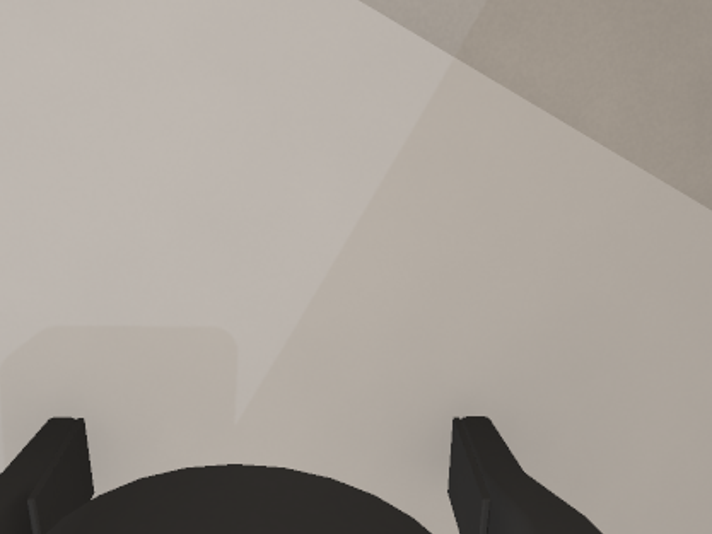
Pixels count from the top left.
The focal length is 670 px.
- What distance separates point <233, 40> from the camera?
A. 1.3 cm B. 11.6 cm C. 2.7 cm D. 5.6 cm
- B. 11.6 cm
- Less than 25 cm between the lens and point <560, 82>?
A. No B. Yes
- B. Yes
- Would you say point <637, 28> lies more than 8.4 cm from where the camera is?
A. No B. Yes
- B. Yes
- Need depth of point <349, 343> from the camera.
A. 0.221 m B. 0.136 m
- B. 0.136 m
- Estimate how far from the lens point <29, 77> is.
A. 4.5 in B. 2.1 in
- A. 4.5 in
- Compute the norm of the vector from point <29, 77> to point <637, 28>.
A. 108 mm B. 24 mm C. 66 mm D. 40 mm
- A. 108 mm
